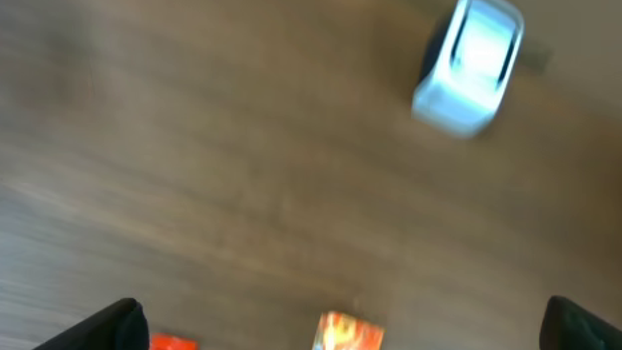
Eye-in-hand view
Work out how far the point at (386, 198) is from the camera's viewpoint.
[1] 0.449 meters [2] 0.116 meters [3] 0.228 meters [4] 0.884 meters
[1] 0.449 meters
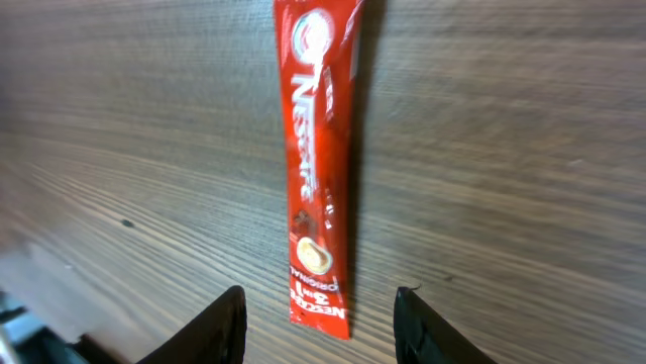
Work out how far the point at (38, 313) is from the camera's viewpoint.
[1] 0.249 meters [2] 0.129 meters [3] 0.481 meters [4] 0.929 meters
[3] 0.481 meters
